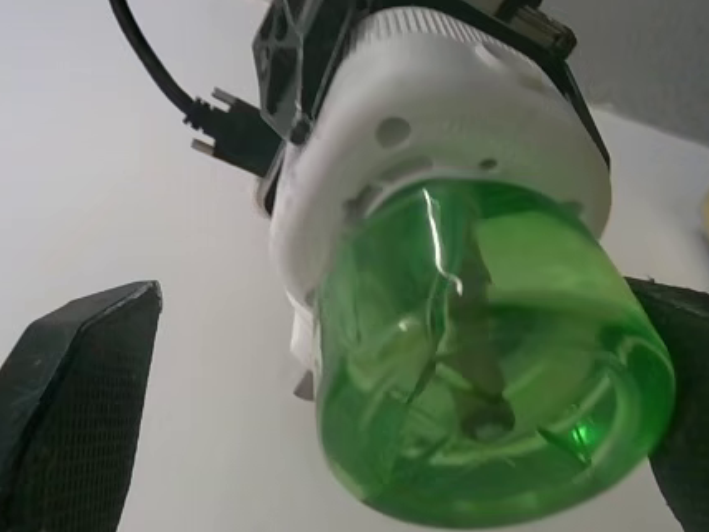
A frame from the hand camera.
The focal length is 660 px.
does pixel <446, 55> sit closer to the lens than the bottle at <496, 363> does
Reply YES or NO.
NO
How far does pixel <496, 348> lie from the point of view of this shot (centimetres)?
The depth is 8.4 cm.
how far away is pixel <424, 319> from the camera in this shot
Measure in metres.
0.082 m from the camera.
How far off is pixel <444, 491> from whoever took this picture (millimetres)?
I'd say 91 mm.
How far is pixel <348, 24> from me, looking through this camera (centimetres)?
12.9 cm or so.
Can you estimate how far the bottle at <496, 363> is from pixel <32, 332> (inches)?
Looks like 2.2 in.
